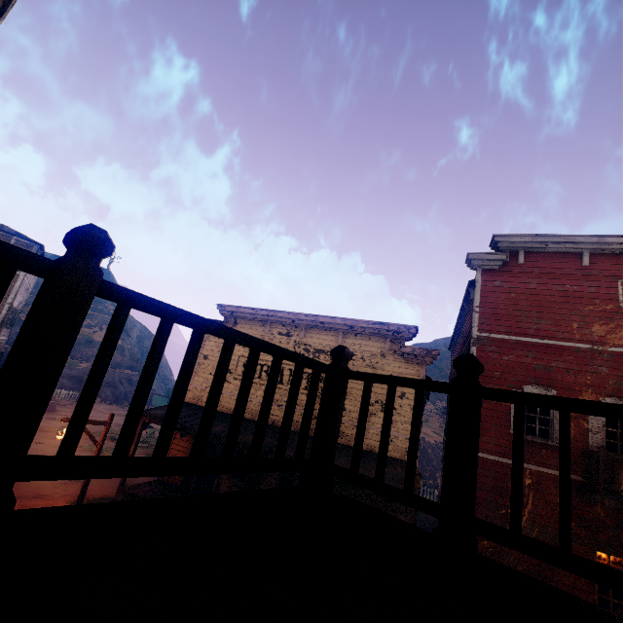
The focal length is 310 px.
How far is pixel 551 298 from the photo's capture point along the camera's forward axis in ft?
35.5

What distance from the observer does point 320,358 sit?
1271 cm

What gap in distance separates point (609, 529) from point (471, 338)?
20.2 ft

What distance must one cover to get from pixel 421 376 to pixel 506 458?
3438 mm

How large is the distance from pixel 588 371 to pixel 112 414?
16.8 m

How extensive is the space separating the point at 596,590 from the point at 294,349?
11199mm

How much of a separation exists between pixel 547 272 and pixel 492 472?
716 cm

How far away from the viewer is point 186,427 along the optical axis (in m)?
11.3

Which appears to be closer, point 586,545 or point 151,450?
point 586,545

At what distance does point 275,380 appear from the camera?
2.03 m

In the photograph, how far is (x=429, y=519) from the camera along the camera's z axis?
64.7 ft

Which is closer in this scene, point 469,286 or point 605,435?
point 605,435

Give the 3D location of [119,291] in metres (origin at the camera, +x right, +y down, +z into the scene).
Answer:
(-0.82, -0.09, 1.33)

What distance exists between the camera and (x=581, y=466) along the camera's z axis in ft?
30.0

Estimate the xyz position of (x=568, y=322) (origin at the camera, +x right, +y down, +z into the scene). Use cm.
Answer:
(861, 37, 1042)

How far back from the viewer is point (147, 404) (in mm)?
41531

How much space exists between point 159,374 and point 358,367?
56.8 meters

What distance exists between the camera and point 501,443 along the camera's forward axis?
9.93 metres

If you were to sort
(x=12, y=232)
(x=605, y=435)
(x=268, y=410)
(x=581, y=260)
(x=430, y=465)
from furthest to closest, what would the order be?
(x=430, y=465) > (x=12, y=232) > (x=581, y=260) > (x=605, y=435) > (x=268, y=410)

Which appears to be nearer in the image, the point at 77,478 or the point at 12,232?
the point at 77,478

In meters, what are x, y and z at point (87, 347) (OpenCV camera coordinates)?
(-28.50, 4.51, 39.56)

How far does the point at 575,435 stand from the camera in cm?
941

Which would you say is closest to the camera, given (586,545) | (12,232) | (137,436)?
(586,545)
